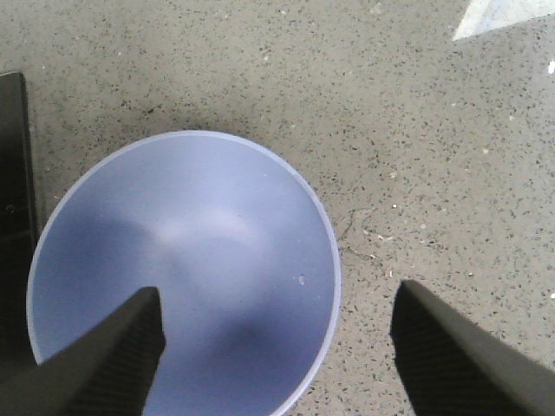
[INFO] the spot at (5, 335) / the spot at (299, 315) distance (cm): 19.2
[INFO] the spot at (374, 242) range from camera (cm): 27.4
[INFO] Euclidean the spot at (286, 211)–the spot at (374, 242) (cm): 7.0
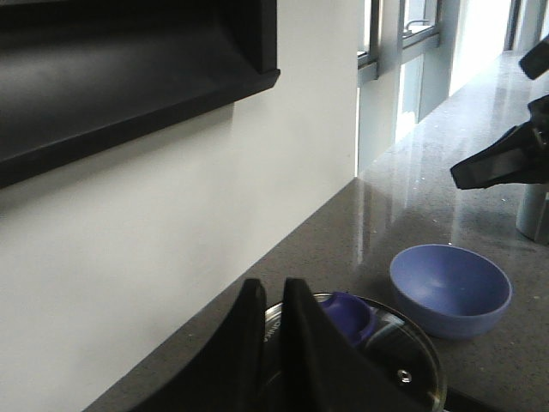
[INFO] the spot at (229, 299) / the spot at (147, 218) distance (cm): 20.4
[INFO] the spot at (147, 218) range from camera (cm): 50.1
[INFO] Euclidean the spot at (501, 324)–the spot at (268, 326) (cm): 58.8
